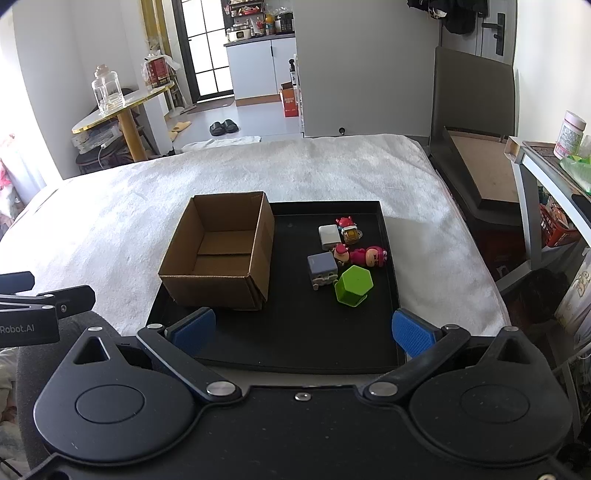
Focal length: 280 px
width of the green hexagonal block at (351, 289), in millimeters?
Something like 46 mm.
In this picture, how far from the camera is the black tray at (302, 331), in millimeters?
404 mm from the camera.
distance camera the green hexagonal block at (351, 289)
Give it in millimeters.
Roughly 397 mm from the viewpoint.
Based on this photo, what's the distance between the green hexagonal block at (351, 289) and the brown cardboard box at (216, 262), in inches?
Best guess: 10.3 in.
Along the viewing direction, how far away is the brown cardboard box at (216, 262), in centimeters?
Roughly 50.5 cm.
